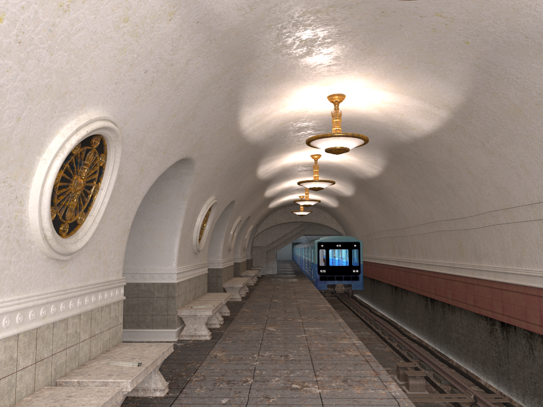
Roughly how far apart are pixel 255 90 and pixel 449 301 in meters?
7.06

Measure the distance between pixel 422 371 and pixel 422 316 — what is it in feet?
10.6

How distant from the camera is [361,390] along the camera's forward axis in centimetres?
514

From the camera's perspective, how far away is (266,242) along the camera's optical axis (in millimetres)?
27498

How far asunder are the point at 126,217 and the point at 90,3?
2.80 m

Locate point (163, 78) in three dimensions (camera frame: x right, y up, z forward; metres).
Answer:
(-1.00, 1.15, 4.33)

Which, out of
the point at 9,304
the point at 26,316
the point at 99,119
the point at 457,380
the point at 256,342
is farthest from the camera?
the point at 457,380

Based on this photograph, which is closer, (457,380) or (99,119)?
(99,119)

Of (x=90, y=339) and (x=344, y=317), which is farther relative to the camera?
(x=344, y=317)

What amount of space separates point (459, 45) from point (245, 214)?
1244cm

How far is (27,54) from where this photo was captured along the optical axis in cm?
266

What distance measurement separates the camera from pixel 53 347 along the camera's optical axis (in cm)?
376

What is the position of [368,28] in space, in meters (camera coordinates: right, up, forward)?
(1.09, 1.97, 5.29)

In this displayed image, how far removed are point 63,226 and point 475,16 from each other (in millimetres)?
4310

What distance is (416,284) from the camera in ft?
43.5

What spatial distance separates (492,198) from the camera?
782 centimetres

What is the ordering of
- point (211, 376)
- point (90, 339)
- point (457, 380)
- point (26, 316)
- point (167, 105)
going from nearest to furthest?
point (26, 316) → point (90, 339) → point (167, 105) → point (211, 376) → point (457, 380)

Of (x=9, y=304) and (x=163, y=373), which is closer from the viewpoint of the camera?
(x=9, y=304)

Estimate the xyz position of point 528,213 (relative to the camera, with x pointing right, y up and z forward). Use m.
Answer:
(3.77, -0.15, 6.91)

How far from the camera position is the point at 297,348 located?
289 inches

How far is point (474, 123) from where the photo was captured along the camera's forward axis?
6.76m

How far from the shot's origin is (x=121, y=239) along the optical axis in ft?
17.1

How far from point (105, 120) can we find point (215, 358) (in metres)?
4.12
